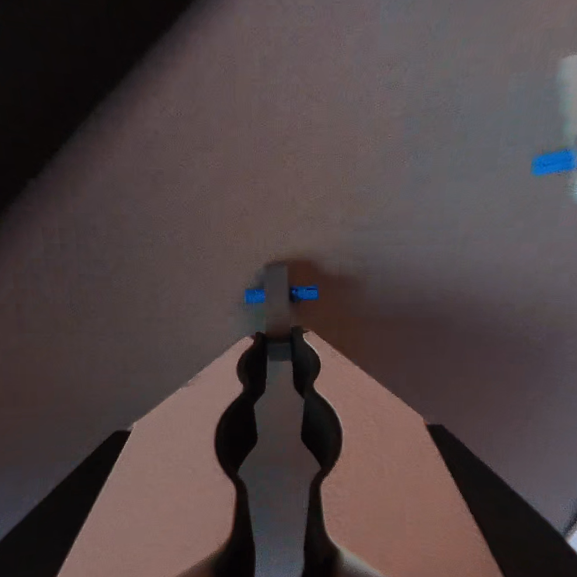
Determine whether the point at (x=306, y=424) is positioned farther from the camera than the point at (x=382, y=356). Return a boolean.
=> false
Determine whether the point at (x=413, y=96) is positioned farther from the camera than the point at (x=296, y=471). Return a boolean.
=> true
Need depth of the point at (x=2, y=472) from the camera. (in cm)
=> 13.3 cm
depth of the point at (x=40, y=176)
(in cm)
=> 15.0 cm
I'd like the distance from the camera to the point at (x=114, y=341). (in cm)
=> 14.8 cm
How far apart, point to point, are the point at (x=114, y=341) and the point at (x=413, y=96)? (in cm)
=> 13.8 cm
